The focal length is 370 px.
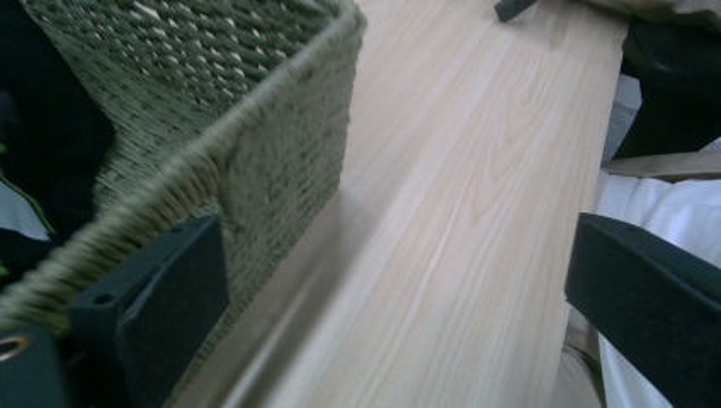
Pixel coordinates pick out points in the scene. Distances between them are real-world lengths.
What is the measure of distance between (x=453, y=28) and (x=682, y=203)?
255 mm

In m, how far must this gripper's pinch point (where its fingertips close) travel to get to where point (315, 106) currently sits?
0.061

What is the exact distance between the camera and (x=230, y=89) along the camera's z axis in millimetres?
219

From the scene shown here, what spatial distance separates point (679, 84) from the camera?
349 mm

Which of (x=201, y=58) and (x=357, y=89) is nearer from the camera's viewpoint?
(x=201, y=58)

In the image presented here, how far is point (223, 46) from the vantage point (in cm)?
19.1

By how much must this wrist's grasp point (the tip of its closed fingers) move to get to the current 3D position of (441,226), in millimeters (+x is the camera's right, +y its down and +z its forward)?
(42, 7, 125)

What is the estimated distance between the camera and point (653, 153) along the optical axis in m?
0.443

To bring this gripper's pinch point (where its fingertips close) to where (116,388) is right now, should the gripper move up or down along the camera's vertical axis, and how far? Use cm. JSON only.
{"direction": "down", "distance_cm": 2.2}

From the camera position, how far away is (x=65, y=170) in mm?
194

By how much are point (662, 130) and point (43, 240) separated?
1.852 feet

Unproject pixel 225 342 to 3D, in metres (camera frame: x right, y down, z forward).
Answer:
(-0.067, 0.069, 0.183)

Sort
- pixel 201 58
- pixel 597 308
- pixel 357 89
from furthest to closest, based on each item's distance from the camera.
pixel 357 89 → pixel 201 58 → pixel 597 308

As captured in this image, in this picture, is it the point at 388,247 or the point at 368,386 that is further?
the point at 388,247

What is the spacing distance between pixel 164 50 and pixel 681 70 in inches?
17.33

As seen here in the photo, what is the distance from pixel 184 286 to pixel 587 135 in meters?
0.334

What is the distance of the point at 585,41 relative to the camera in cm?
39.0

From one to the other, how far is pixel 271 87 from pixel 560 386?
9.05 inches

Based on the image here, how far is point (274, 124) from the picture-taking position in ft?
0.394

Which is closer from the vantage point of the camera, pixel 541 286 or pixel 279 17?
pixel 279 17

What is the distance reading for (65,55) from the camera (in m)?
0.260

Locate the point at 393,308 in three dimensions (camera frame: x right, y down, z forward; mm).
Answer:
(18, 58, 205)

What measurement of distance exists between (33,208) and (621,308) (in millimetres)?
216

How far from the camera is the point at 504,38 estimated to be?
0.371 m

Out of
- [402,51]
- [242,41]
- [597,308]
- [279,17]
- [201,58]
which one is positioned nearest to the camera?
[597,308]

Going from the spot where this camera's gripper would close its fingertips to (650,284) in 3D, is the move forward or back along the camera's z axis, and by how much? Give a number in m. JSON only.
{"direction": "back", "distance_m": 0.044}

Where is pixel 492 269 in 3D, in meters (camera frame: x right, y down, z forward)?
(0.081, 0.040, 0.227)
